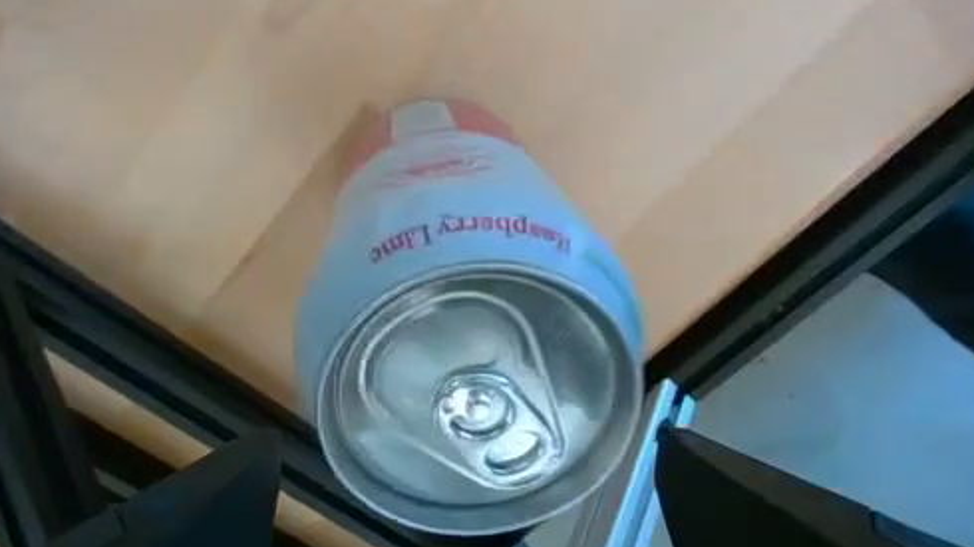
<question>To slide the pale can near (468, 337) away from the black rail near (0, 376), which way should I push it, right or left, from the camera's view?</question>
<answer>right</answer>
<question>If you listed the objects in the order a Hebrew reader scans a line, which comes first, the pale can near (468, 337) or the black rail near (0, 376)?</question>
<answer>the pale can</answer>
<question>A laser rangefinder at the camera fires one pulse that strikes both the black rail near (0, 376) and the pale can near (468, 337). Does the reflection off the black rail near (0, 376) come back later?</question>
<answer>yes</answer>
